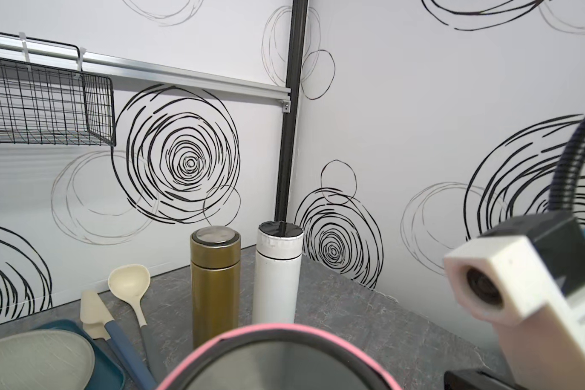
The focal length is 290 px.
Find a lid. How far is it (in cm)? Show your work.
Position in the image: (278, 235)
Endpoints: (257, 237), (302, 242)
Size in the image = sqrt((302 - 257)^2 + (242 - 237)^2) = 45 px
True size ≈ 5.9 cm
Distance from the camera = focal length * true size / size in the image = 290 * 5.9 / 45 = 38.0 cm
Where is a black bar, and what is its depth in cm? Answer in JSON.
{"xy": [281, 203], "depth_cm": 93.3}
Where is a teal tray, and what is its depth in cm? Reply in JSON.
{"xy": [105, 384], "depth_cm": 40.1}
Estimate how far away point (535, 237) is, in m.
0.118
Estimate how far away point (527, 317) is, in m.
0.123
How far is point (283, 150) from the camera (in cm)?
88.0
